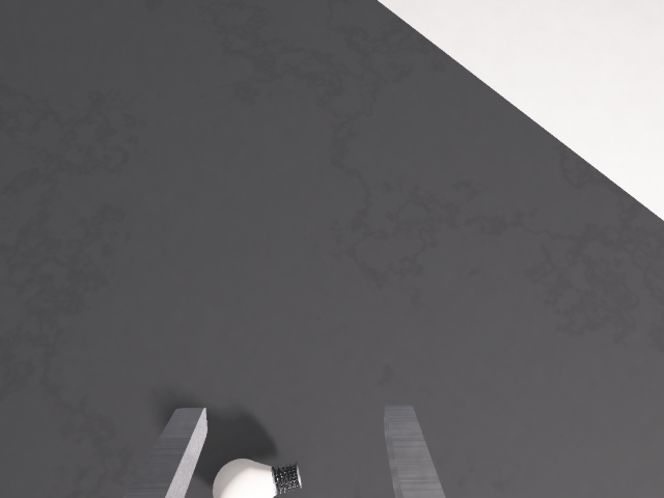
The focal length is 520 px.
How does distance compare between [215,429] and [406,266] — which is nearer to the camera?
[215,429]

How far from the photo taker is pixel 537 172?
32.5 cm

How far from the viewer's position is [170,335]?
26.7cm

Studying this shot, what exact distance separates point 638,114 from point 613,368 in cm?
143.6

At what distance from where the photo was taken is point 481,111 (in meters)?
0.34

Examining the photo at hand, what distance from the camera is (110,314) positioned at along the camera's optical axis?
0.886 ft

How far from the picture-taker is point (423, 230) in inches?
11.91

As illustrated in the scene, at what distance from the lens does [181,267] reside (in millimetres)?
284

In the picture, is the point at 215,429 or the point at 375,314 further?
the point at 375,314

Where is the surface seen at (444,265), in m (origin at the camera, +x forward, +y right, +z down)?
(0.294, 0.064, 0.009)

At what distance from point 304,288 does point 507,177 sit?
0.15m

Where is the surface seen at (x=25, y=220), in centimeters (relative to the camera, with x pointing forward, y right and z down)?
(29.0, -17.2, -1.6)

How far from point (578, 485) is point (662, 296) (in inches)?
4.73

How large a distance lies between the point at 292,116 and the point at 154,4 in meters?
0.14

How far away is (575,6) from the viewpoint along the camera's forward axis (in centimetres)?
161.5

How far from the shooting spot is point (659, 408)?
26.7 centimetres

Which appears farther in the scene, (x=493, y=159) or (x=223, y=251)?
(x=493, y=159)
